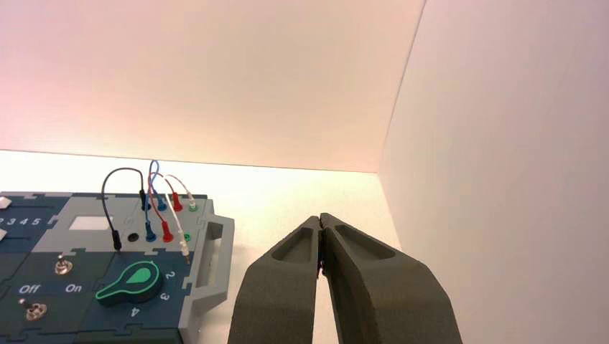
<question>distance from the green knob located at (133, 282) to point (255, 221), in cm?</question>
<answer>24.9 cm</answer>
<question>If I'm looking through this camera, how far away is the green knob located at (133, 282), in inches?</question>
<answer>13.4 in</answer>
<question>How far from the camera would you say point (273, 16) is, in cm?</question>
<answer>50.8 cm</answer>
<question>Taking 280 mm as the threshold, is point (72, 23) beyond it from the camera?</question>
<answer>Yes</answer>
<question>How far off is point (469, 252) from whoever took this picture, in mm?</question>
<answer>370 mm</answer>
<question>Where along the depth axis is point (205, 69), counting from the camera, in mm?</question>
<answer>555 mm</answer>
